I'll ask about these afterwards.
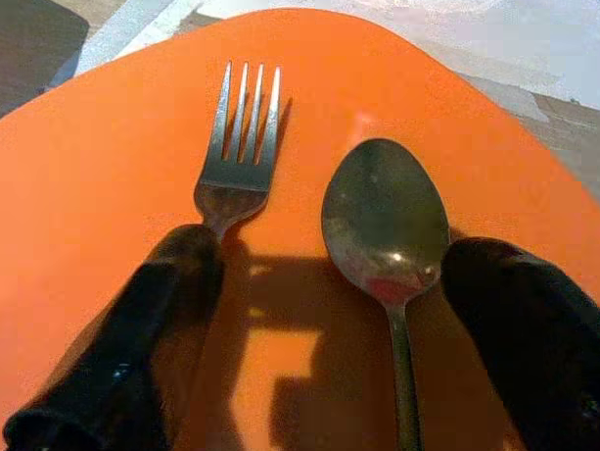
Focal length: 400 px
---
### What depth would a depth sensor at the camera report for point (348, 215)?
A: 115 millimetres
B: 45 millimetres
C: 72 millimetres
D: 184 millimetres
A

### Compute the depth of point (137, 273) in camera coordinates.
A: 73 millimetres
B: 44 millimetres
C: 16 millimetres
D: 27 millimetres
A

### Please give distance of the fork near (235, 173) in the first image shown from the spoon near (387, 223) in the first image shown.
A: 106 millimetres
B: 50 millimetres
B

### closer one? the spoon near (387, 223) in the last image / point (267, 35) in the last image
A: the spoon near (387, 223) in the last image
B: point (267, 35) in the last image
A

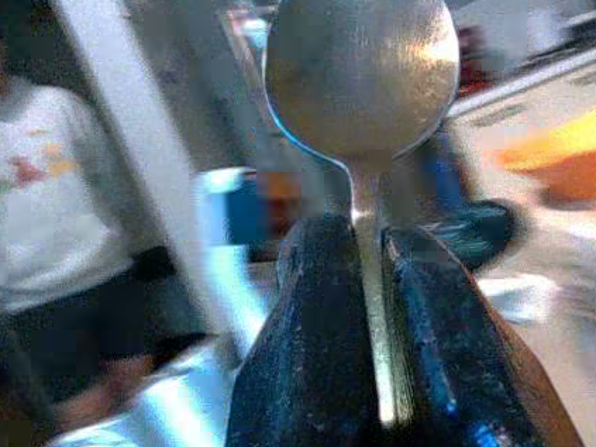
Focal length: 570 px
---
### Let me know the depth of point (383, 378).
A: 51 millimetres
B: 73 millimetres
B

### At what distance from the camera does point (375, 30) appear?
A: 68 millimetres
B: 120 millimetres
B

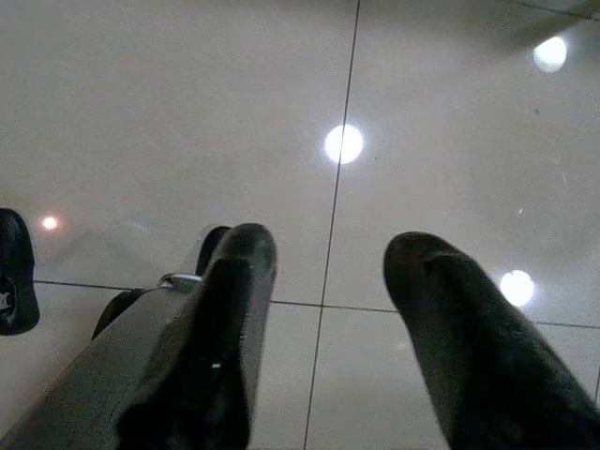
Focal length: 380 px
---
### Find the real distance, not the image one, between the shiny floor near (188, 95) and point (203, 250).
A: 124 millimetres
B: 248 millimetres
B

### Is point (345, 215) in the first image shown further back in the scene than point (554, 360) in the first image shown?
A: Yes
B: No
A

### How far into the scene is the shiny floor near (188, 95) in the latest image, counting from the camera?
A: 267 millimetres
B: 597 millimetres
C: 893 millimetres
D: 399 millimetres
B

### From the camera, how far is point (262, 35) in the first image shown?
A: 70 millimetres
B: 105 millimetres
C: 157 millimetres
C

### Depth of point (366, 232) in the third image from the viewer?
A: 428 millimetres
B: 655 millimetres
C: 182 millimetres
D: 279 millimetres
B

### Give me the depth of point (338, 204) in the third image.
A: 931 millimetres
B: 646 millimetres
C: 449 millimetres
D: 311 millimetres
B

